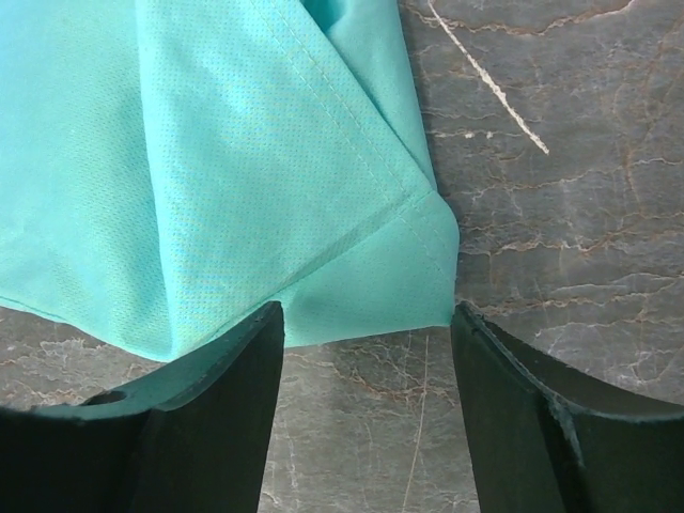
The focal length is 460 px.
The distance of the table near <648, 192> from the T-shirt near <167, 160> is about one hundred sixty-two millimetres.
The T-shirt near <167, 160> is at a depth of one hundred fifty-five millimetres.
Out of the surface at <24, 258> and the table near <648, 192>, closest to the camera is the table near <648, 192>.
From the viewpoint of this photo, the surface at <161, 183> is one hundred fifty-five millimetres away.
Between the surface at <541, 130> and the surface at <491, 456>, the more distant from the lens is the surface at <541, 130>.
